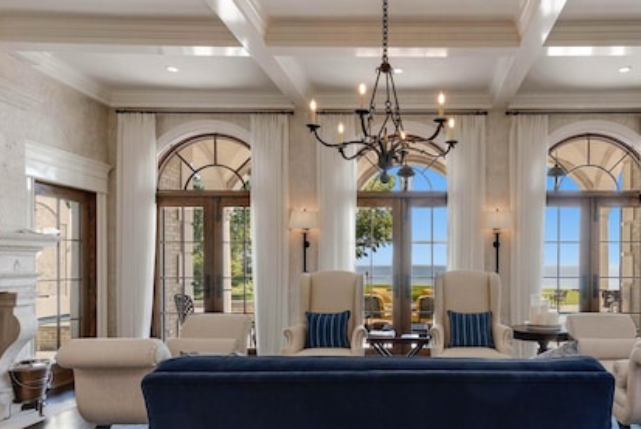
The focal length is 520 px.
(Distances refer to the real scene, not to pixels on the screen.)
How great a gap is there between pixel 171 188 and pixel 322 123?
2058 mm

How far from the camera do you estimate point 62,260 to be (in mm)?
5675

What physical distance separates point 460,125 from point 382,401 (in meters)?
4.74

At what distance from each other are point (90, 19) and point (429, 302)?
4.60 metres

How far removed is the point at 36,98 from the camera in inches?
191

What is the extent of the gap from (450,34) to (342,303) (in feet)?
8.41

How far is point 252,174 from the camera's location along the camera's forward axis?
6239mm

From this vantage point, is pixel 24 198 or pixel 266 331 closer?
pixel 24 198

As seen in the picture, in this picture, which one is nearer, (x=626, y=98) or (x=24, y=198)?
(x=24, y=198)

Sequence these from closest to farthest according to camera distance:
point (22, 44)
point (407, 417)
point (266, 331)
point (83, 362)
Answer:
point (407, 417)
point (83, 362)
point (22, 44)
point (266, 331)

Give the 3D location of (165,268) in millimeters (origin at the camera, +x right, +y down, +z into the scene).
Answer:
(-1942, 683, 6540)

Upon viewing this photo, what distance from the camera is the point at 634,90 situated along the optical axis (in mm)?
5933

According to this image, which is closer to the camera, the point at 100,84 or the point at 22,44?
the point at 22,44

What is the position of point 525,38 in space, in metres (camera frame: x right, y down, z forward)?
(1.60, -1.36, 4.16)

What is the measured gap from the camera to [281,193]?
6189 millimetres

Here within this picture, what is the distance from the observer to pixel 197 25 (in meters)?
4.44

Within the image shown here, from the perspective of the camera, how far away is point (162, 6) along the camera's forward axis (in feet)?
13.9

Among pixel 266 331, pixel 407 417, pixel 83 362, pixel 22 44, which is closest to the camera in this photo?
pixel 407 417

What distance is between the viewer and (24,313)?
14.0 feet

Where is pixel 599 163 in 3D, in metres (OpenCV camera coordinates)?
(3.42, -0.61, 6.39)

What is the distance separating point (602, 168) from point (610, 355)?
305cm

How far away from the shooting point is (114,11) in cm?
432

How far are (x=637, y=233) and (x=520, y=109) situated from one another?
2089 mm
